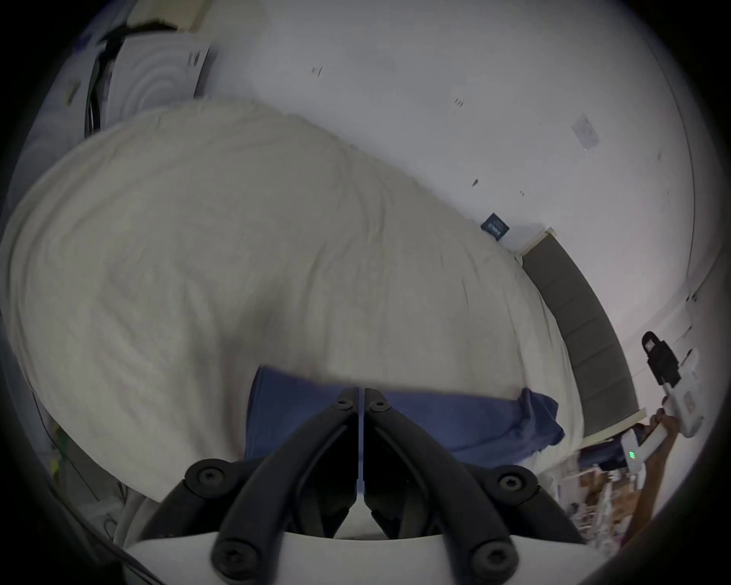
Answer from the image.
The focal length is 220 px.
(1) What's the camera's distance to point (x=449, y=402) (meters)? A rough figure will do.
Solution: 0.27
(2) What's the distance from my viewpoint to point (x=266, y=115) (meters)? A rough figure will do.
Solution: 0.57
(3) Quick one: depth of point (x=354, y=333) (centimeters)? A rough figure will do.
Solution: 26
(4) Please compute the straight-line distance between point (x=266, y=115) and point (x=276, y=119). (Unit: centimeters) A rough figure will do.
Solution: 5
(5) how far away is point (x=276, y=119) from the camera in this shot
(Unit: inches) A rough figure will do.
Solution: 23
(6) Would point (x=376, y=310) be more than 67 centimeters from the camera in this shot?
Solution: no
